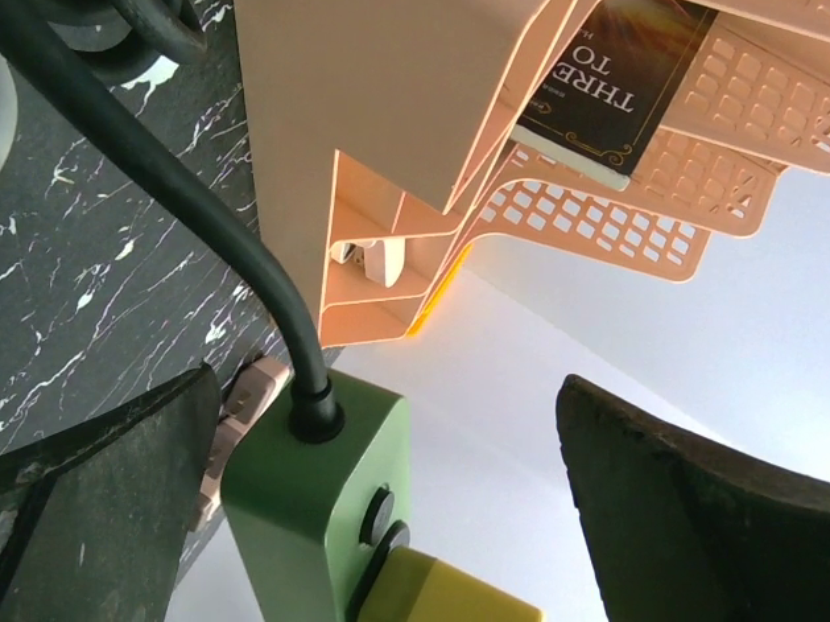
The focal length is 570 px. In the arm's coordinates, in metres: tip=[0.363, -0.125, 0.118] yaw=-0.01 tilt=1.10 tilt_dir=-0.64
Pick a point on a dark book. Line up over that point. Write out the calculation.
Dark book: at (620, 68)
Where the gripper would land: (66, 178)
Offset right in the picture ≈ 0.216 m
Offset up in the picture ≈ -0.143 m (as if seen from straight overhead; perspective puts the point's pixel above the landing spot)
Picture right, in the arm's axes = (cos(yaw), sin(yaw)) = (cos(-0.01), sin(-0.01)) = (1.000, -0.010)
Picture up, in the arm's axes = (-sin(yaw), cos(yaw)) = (0.010, 1.000)
Move = offset right * picture right + offset up * picture up = 0.216 * (1.000, -0.010) + (-0.143) * (0.010, 1.000) = (0.215, -0.145) m
Target = tip + move = (0.363, -0.125) + (0.215, -0.145) = (0.578, -0.270) m
Distance to move = sqrt(0.215^2 + (-0.145)^2) = 0.259 m
Lined up before moving (within 0.02 m)? 0.259 >= 0.02, so no
